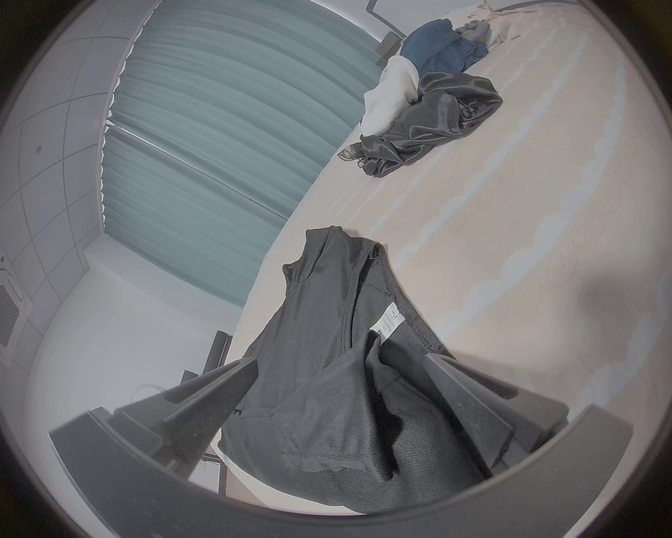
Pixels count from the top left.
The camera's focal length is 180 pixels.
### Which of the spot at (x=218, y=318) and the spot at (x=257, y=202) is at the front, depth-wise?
the spot at (x=257, y=202)

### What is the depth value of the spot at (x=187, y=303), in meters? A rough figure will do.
approx. 2.0m

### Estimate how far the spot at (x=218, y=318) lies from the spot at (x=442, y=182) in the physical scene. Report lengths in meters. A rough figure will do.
approx. 2.8m

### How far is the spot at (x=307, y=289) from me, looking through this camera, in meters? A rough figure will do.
approx. 0.3m

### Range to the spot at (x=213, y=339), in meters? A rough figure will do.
approx. 2.0m

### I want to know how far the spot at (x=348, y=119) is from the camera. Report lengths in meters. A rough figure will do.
approx. 1.2m

